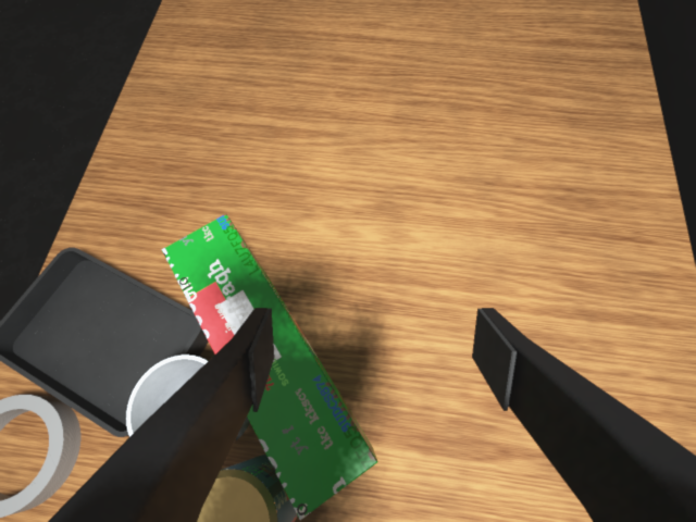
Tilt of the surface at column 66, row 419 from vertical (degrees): 0
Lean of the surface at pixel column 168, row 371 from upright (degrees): 1
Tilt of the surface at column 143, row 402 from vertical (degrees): 0
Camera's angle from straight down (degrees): 22
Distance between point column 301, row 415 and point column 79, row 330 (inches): 11.9
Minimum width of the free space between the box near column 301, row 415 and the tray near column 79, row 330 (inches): 0.8
